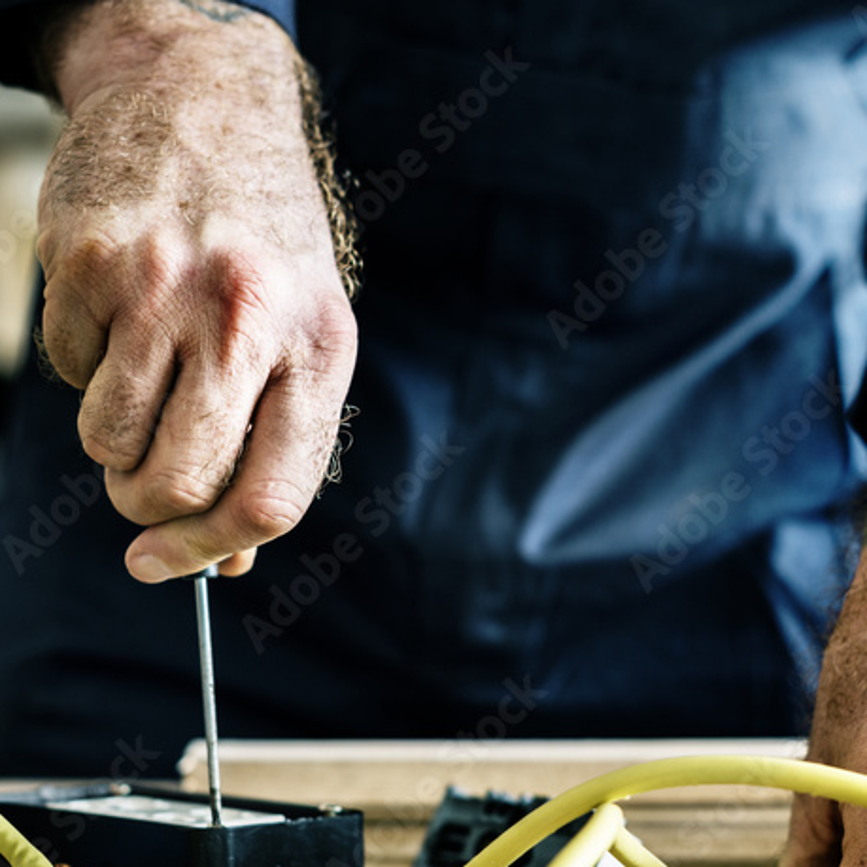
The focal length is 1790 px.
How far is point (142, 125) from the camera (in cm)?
52.9
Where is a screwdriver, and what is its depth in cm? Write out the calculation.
Location: (206, 690)
Endpoints: (201, 571), (216, 824)
Apparent span = √((216 − 201)² + (824 − 571)²) = 253 px
True span ≈ 7.3 cm
Depth = focal length × true span / apparent span = 1790 × 7.3 / 253 = 51.6 cm
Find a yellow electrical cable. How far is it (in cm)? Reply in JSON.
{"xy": [737, 773], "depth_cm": 44.9}
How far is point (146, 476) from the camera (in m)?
0.49
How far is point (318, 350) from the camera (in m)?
0.51
